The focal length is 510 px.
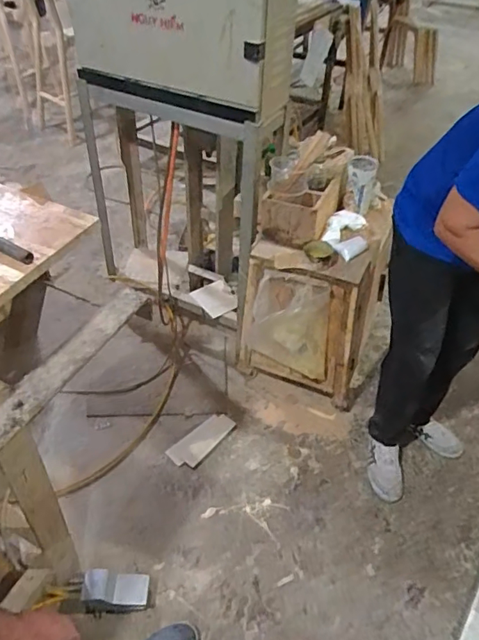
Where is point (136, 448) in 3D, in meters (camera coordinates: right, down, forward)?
(-0.334, 0.417, 1.654)

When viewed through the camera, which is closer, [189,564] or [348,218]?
[189,564]

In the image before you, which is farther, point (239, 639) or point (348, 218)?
point (348, 218)

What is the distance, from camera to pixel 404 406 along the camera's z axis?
4.718ft

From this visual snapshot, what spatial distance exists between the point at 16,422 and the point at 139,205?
4.375 ft

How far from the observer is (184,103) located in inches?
57.13

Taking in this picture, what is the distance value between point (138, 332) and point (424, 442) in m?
1.133

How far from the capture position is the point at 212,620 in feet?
4.212

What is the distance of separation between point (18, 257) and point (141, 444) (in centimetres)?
96.9

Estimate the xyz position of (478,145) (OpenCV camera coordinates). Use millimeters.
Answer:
(418, -306, 894)

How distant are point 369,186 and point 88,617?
1435mm

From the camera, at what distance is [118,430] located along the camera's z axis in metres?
1.704

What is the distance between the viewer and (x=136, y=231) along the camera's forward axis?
82.20 inches

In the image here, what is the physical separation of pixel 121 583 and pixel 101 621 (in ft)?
0.437

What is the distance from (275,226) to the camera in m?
1.513

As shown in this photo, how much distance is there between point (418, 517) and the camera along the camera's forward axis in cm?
151.3

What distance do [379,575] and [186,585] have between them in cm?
51.8

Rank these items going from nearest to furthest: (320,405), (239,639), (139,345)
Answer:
(239,639) < (320,405) < (139,345)

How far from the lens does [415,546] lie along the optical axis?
56.71 inches

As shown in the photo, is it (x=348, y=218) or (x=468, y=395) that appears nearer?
(x=348, y=218)

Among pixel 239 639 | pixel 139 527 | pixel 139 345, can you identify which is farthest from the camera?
pixel 139 345

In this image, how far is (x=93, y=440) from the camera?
1672 mm

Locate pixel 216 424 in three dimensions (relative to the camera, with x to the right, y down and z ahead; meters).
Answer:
(-0.080, 0.356, 1.735)
